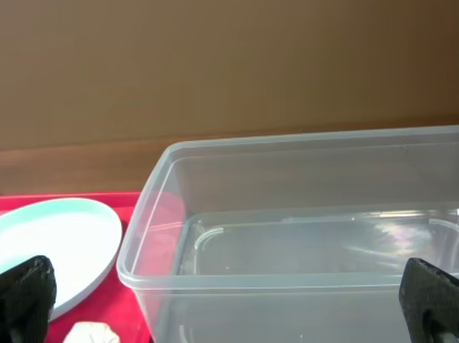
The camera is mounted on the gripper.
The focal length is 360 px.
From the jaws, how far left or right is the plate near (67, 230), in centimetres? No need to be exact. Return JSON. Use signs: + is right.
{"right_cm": -18}
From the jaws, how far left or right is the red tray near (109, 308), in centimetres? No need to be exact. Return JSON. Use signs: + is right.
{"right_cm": -10}
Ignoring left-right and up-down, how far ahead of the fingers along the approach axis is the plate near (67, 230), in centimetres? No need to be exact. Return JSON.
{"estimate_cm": 25}
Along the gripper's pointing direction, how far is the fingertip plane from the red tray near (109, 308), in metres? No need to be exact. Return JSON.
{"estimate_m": 0.15}
